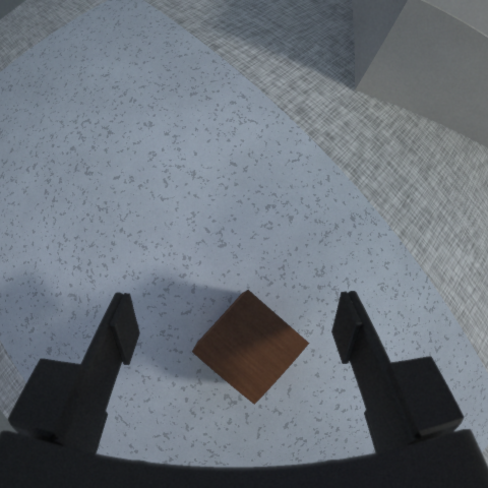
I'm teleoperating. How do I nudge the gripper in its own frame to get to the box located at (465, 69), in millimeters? 151 mm to the right, then 112 mm up, then 91 mm forward.
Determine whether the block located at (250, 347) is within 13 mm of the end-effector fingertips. No.
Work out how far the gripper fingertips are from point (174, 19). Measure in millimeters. Approximately 241 mm.
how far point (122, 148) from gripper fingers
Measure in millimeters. Approximately 131 mm.
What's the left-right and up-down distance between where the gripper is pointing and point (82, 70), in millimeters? 117 mm to the left, then 103 mm up.
